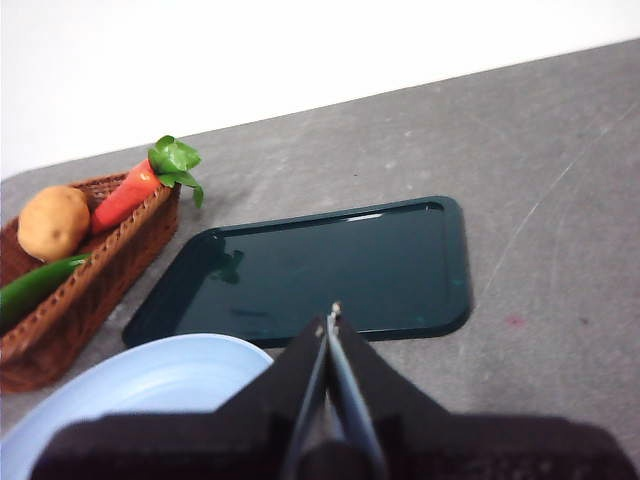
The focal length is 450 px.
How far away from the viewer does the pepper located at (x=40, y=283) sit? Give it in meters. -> Estimated at 0.418 meters.
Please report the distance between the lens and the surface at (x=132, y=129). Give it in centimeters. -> Estimated at 82.7 centimeters.
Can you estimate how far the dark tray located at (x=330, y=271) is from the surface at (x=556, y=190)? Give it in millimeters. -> Roughly 198 millimeters.
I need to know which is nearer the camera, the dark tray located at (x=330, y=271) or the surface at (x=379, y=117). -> That's the dark tray located at (x=330, y=271).
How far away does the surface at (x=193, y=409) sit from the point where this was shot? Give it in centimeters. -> That's 28.9 centimeters.
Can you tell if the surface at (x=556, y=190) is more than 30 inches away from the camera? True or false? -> False
